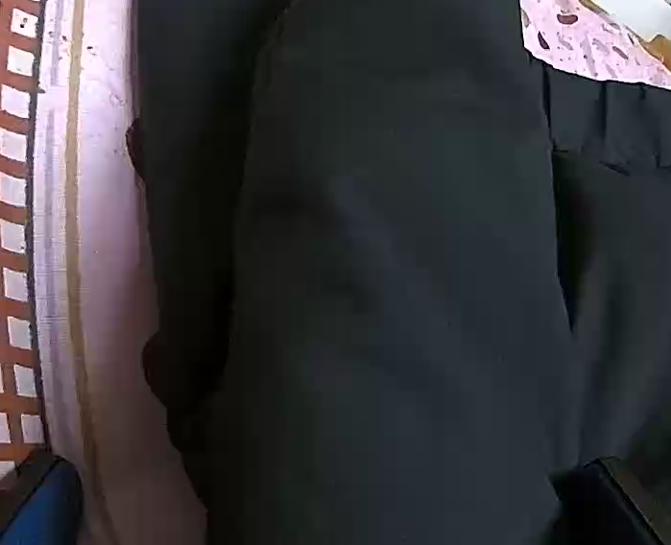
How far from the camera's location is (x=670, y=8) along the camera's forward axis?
71.9 centimetres

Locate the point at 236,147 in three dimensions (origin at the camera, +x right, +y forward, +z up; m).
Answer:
(-0.020, 0.121, 0.026)

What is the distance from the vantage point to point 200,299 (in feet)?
0.365

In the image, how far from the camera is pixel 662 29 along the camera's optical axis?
75.4 cm

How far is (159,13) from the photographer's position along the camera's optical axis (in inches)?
4.70

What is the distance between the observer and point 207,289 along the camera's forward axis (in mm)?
112

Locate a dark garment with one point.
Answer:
(434,297)

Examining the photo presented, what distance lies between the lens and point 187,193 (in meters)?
0.115

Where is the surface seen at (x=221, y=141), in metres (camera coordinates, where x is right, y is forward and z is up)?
(-0.024, 0.120, 0.027)

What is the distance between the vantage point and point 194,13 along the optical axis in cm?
12.3

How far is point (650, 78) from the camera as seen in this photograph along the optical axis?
0.521m
